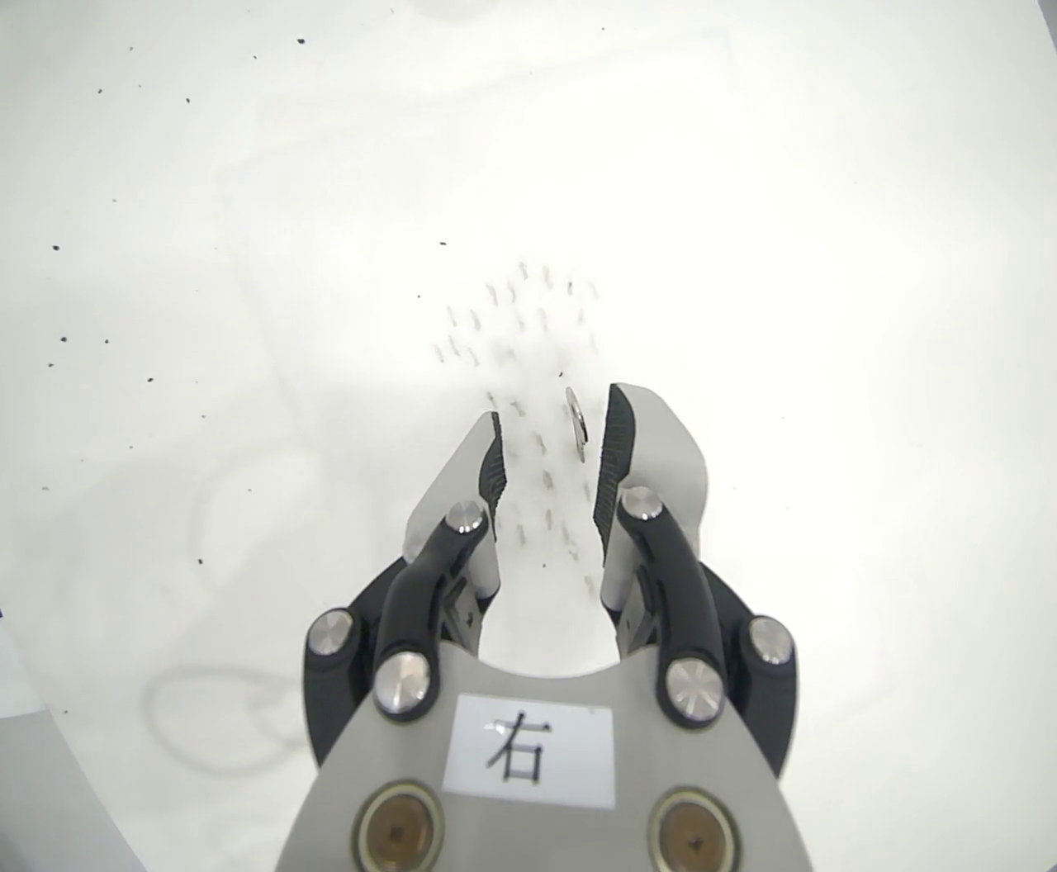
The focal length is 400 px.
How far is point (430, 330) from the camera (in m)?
0.141
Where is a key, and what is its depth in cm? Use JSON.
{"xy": [578, 426], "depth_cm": 14.8}
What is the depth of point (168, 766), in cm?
14.1
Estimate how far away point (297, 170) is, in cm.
13.5
